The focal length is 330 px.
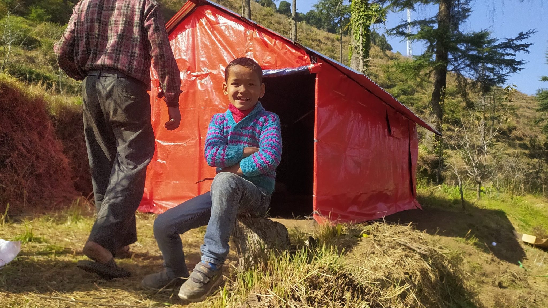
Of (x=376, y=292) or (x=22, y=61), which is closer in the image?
(x=376, y=292)

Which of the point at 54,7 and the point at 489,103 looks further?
the point at 54,7

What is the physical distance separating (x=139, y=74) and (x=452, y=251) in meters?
3.31

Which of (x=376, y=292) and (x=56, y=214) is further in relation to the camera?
(x=56, y=214)

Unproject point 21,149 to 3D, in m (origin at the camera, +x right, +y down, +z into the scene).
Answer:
(-3.29, -0.05, 4.35)

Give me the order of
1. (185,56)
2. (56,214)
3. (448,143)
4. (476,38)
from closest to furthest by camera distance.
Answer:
(56,214) < (185,56) < (448,143) < (476,38)

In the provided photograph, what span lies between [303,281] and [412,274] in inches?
44.3

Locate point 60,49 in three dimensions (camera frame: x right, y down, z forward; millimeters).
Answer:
(-1323, -645, 2068)

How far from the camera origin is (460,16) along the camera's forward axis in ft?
43.9

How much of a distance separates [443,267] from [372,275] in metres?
1.22

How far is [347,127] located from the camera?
4.83 m

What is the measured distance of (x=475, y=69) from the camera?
13734mm

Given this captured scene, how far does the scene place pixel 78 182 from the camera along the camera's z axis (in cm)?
529

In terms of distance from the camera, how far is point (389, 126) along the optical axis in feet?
20.9

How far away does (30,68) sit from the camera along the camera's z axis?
41.7 feet

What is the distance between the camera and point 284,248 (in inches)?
79.4

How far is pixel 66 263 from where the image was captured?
2.10 m

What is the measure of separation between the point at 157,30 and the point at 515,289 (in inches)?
186

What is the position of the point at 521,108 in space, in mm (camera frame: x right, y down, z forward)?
(25512, -4664, 34500)

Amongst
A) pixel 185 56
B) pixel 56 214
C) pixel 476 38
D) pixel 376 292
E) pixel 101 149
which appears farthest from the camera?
pixel 476 38

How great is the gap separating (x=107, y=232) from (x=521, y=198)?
1193cm

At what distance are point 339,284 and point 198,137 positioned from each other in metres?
3.41

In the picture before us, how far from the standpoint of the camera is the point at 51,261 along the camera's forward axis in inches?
81.7
